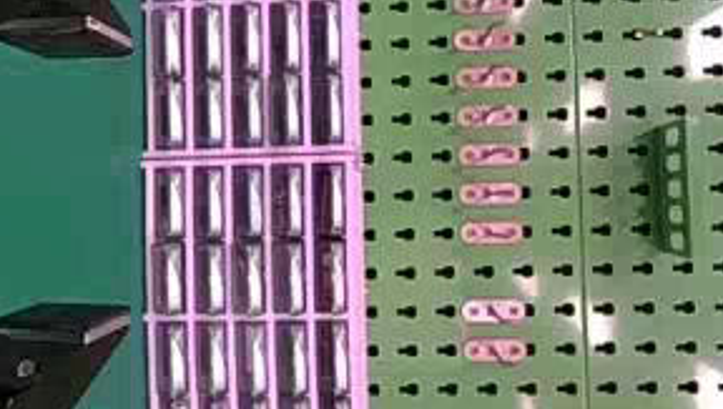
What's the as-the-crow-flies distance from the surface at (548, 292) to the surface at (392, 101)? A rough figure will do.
31 cm
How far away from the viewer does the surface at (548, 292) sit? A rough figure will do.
69 cm
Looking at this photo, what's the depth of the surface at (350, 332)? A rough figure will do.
55 cm
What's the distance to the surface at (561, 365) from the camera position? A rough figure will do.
69 cm
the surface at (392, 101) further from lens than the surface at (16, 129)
Yep
